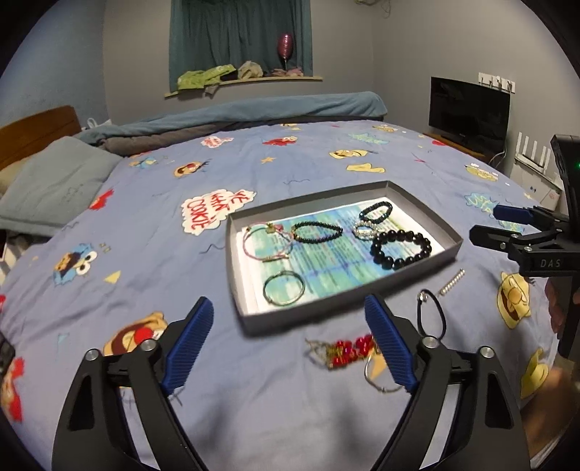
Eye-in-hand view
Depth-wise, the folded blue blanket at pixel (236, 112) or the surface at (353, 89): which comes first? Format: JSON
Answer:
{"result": "folded blue blanket at pixel (236, 112)"}
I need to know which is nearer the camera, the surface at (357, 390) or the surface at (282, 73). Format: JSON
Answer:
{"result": "surface at (357, 390)"}
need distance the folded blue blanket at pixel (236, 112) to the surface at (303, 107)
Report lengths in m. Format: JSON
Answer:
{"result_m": 0.367}
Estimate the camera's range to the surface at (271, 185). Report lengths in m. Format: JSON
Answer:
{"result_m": 0.470}
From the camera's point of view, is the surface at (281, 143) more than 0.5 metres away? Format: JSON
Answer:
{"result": true}
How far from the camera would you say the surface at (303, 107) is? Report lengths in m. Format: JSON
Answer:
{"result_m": 1.076}
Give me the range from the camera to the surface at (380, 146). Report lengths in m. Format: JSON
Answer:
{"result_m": 0.693}
